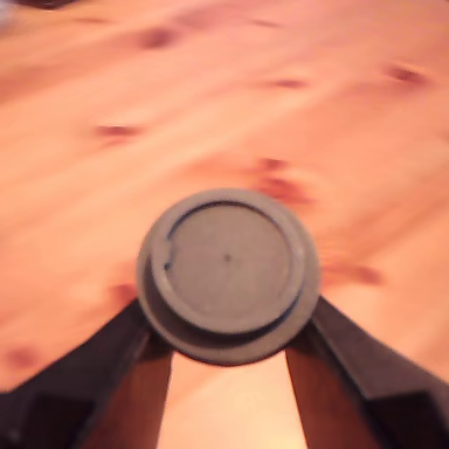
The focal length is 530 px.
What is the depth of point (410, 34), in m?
0.55
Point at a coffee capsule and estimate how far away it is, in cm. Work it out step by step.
Location: (228, 274)
Edges: (228, 188), (228, 365)
Apparent span = 365 − 188 = 177 px
Actual span ≈ 3.4 cm
Depth = focal length × actual span / apparent span = 530 × 3.4 / 177 = 10.2 cm
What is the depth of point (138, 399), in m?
0.10
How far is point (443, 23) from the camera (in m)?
0.56
